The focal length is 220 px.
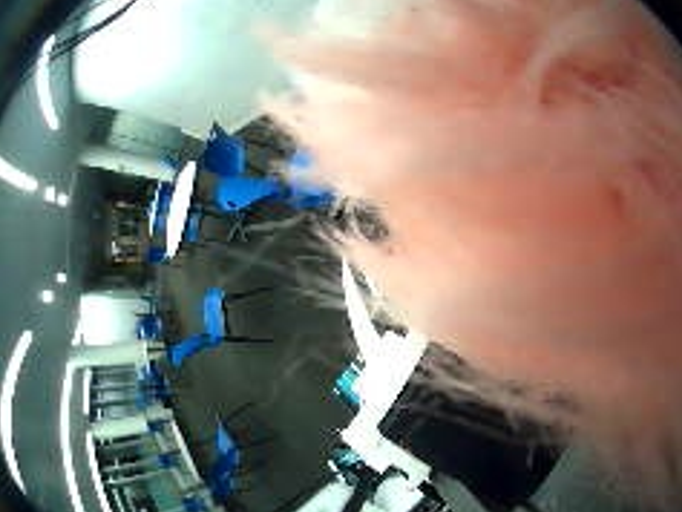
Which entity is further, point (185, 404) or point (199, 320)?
point (185, 404)

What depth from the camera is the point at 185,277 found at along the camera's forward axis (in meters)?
3.673

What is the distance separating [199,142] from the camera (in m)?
3.669

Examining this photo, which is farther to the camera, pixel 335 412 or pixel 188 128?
pixel 188 128

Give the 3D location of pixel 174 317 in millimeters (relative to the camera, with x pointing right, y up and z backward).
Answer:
(-3712, -1242, -3991)

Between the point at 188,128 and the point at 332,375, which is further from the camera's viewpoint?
the point at 188,128

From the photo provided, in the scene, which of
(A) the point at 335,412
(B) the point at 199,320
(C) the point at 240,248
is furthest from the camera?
(B) the point at 199,320

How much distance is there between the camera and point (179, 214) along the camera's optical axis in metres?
1.735

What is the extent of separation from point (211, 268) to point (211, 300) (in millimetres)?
1389

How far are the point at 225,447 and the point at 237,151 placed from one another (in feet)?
8.886

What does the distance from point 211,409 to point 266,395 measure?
5.908 feet

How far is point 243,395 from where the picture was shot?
209.2 centimetres

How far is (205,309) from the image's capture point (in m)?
1.815

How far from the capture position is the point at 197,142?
12.230ft

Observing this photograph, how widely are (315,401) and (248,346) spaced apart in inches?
39.69

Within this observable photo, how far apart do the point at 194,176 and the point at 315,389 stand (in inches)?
81.82

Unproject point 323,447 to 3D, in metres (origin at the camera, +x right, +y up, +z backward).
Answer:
(-0.181, -1.558, -1.371)

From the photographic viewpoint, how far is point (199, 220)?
2.514 meters

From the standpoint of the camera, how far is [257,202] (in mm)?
777

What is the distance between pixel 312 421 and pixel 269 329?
3.015 feet

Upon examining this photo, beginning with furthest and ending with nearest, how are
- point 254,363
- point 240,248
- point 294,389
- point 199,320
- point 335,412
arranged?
point 199,320 → point 240,248 → point 254,363 → point 294,389 → point 335,412

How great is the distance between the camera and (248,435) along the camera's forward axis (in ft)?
6.470

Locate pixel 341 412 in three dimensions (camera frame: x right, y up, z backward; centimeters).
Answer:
(-2.2, -114.7, -134.8)
